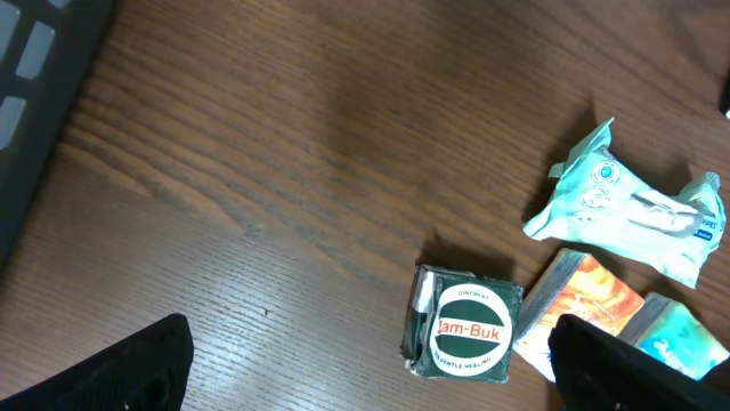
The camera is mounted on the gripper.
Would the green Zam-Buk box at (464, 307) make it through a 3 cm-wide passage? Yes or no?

No

